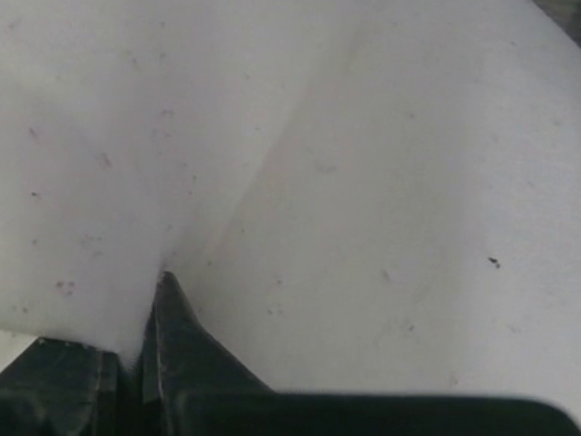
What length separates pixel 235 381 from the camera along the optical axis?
0.08 m

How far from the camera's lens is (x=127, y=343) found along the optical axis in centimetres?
9.6

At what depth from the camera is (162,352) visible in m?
0.09

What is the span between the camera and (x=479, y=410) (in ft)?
0.12

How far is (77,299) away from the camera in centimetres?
10.8

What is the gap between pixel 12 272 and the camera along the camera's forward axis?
0.11 m

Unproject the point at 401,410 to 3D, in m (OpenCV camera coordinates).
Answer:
(0.006, 0.010, 0.036)

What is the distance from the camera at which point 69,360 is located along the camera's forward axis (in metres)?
0.09

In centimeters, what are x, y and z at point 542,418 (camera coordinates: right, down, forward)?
(1.3, 1.1, 3.8)

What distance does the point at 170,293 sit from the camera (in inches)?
4.76

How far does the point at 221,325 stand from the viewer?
0.14 m
